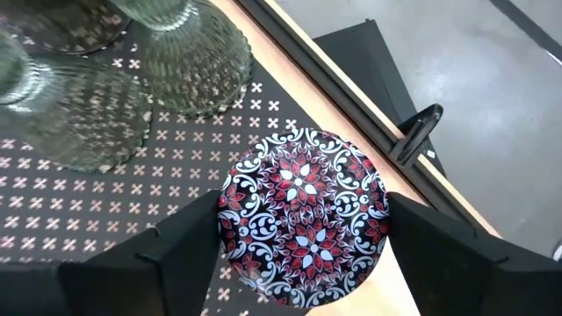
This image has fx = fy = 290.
I need the approach-axis distance from the fingertips to the patterned candle holder @ 196,53. Measure in cm. Answer: 4.9 cm.
How far is the fingertip position from the round patterned holder @ 303,205 (cm)? Answer: 1.4 cm.
How far up or down in the gripper frame must the TCP shift to be aligned with the patterned candle holder @ 196,53 (cm)? Answer: 5.4 cm up.
How much do the fingers need to go left or right to get in line with the patterned candle holder @ 196,53 (cm)? Answer: 5.1 cm left.
